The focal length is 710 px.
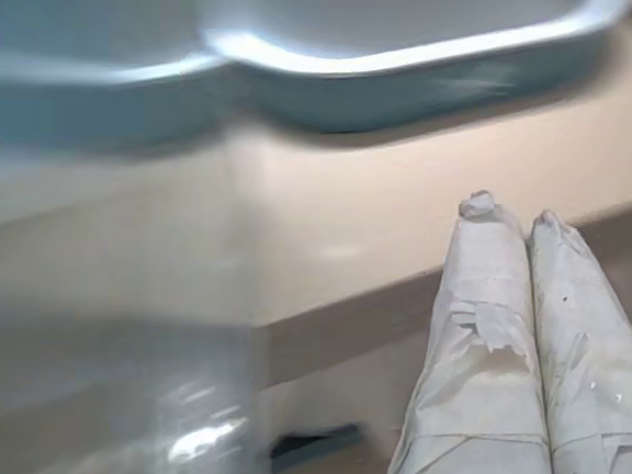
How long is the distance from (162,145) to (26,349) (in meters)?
0.16

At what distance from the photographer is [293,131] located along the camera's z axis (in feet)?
1.75

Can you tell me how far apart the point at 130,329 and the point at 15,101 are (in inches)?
6.24

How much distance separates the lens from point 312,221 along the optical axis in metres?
0.49

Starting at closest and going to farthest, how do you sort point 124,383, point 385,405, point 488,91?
point 124,383 < point 488,91 < point 385,405

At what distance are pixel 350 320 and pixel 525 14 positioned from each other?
32.2cm

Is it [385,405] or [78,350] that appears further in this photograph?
[385,405]

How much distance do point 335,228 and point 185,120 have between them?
129 millimetres

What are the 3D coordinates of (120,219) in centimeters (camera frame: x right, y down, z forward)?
(-12.0, -1.0, 48.8)

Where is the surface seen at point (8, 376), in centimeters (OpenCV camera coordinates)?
(-16.5, 7.8, 42.9)

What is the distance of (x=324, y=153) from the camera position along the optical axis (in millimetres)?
522

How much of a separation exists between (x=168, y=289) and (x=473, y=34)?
0.33m

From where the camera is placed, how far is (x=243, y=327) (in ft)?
1.45

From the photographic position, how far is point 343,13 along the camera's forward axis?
0.61 m

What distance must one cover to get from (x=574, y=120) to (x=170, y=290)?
32.4 centimetres

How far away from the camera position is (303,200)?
49.7 cm

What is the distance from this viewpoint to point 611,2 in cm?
55.0

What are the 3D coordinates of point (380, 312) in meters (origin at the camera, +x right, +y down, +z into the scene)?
(0.044, 0.051, 0.486)

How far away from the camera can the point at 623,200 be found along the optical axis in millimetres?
492

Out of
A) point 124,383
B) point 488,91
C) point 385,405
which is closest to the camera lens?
point 124,383

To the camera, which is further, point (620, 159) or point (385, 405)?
point (385, 405)

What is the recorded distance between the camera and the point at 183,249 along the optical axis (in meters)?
0.47

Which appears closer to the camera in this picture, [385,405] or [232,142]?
[232,142]
